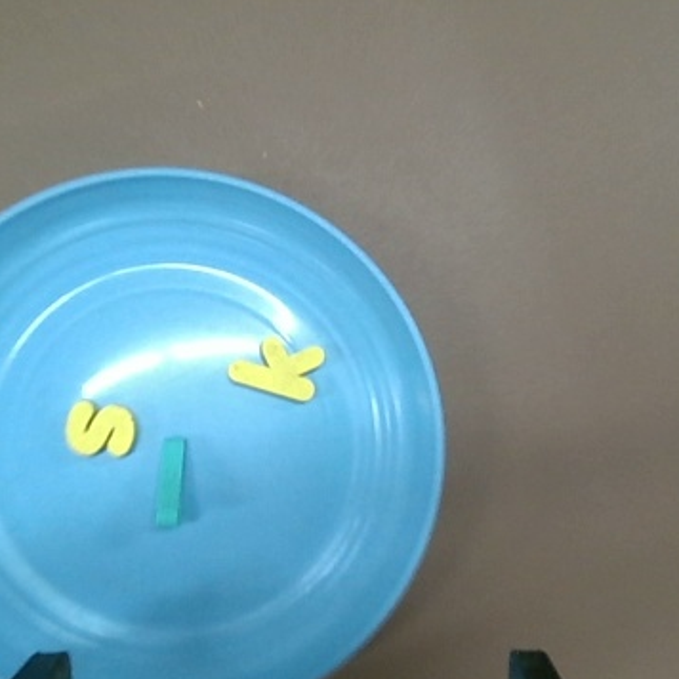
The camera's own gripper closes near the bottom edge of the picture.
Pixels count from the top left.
How far away does the teal letter sit from the point where this was shot? Report lengths in cm. 26.9 centimetres
How much do the fingers need to go left or right to get in line with the teal letter? Report lengths in cm. Left 5.1 centimetres
I'd like to know the vertical offset, gripper frame, from my fingers' line to the teal letter. Report lengths in cm. Up 1.8 centimetres
